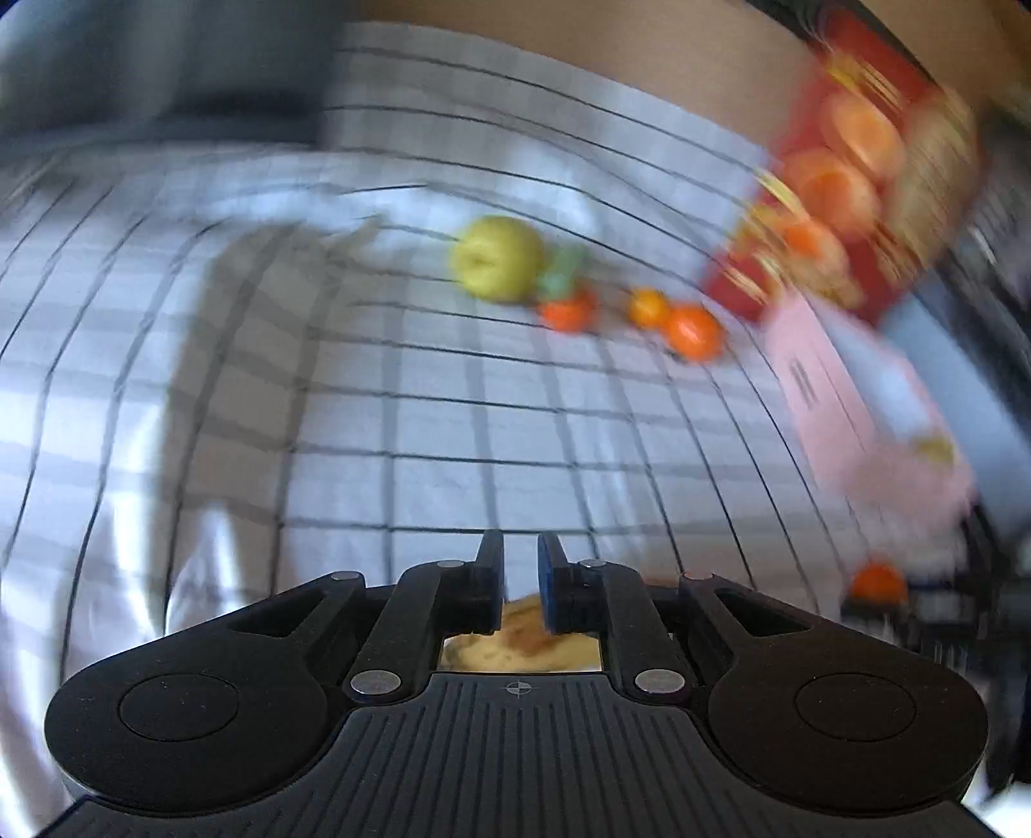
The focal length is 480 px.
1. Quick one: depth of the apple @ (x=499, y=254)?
~0.286 m
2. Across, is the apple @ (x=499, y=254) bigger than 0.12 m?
no
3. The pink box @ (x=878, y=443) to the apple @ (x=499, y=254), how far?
~0.285 m
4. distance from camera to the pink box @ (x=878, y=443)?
~0.262 m
